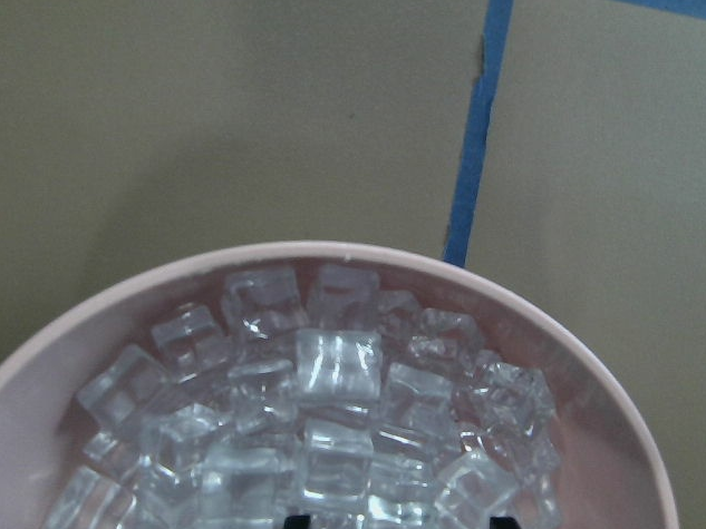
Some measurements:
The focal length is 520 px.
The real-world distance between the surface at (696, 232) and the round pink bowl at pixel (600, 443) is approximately 13.1 cm.
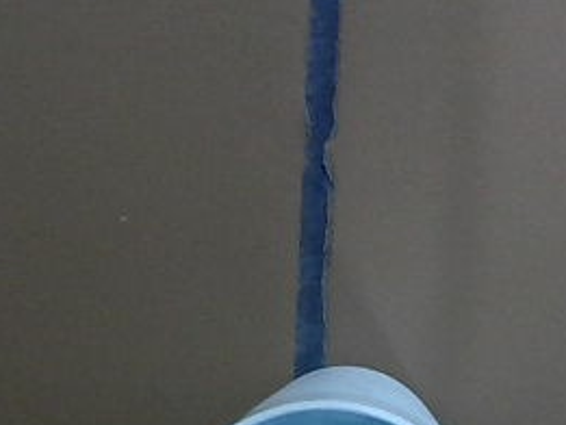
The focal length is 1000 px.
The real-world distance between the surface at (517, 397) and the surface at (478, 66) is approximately 9.6 cm.
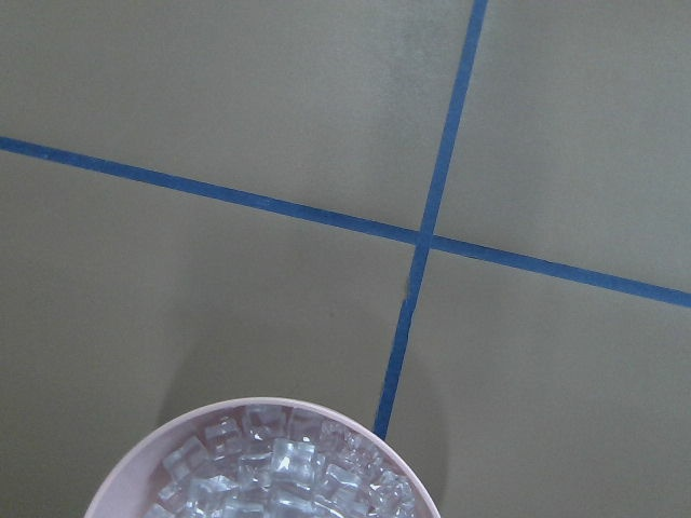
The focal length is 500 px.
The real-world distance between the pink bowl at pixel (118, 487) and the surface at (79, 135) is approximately 25.4 cm.
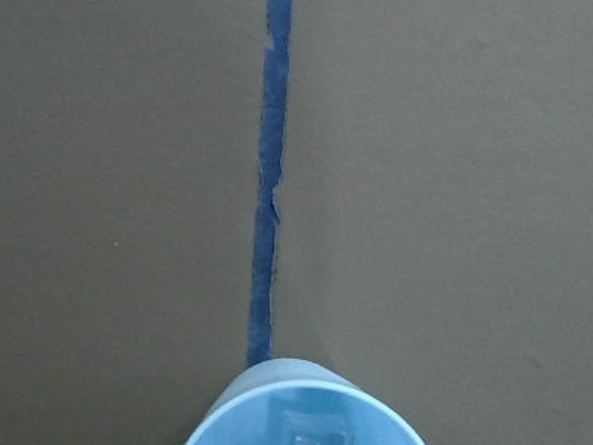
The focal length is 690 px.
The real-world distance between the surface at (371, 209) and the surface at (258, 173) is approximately 4.6 cm.
